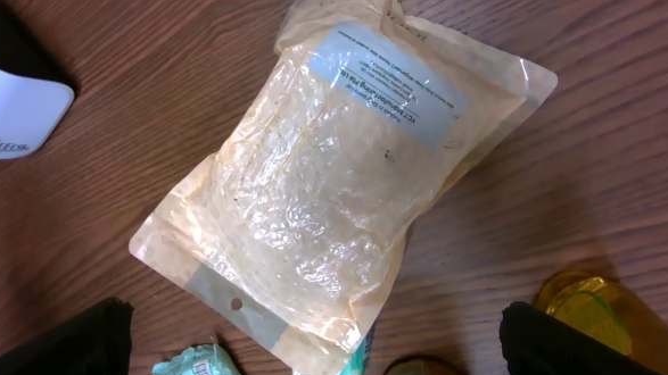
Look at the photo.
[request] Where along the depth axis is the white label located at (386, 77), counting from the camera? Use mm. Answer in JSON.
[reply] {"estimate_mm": 184}
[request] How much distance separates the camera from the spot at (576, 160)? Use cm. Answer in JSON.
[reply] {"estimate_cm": 20.6}
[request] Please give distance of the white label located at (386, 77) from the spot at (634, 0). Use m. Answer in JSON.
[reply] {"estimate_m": 0.127}
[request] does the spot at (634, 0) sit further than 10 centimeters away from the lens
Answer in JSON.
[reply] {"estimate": true}
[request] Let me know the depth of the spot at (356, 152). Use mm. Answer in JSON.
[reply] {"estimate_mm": 195}
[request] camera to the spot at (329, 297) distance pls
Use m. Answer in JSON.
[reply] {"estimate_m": 0.220}
